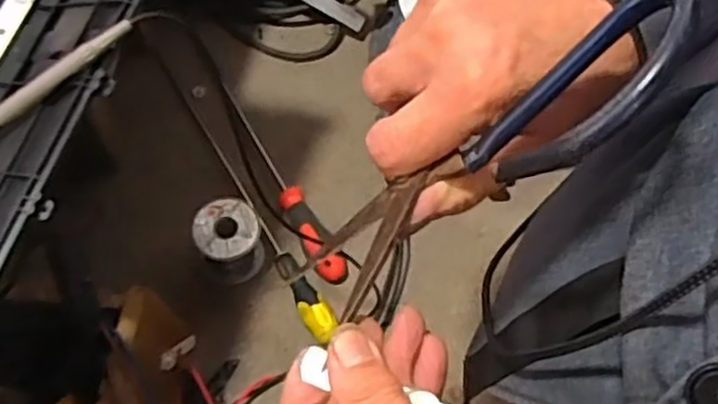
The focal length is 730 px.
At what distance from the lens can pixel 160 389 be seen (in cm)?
63.0

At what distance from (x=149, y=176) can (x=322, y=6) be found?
26.7 cm

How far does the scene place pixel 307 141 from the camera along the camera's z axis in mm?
768

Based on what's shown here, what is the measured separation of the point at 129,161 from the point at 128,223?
6.1cm

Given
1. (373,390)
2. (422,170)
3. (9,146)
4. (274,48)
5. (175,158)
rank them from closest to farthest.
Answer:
(373,390) < (422,170) < (9,146) < (175,158) < (274,48)

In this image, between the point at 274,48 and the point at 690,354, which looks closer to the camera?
the point at 690,354

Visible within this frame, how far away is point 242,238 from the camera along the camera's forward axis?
652 millimetres

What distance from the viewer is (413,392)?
28.0cm

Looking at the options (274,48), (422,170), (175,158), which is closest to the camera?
(422,170)

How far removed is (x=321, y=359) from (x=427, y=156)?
8.8cm

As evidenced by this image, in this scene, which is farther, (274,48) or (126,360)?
(274,48)

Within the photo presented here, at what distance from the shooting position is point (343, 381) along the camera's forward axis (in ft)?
0.866

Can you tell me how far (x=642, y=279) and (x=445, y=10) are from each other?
13.1 centimetres

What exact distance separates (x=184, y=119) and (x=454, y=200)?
50.8 centimetres

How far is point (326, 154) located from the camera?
2.494ft

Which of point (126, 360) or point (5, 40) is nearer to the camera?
point (5, 40)

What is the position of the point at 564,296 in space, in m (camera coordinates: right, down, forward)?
(0.103, 0.048, 0.366)

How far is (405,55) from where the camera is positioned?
290 mm

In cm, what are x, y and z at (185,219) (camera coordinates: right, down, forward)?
(-17.4, 1.7, 72.8)

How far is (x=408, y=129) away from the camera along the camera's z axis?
28.1cm

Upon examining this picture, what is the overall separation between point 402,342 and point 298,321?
1.367 feet

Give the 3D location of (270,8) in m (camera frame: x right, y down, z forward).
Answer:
(-0.098, -0.214, 0.808)

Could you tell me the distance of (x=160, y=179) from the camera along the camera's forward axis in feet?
2.372
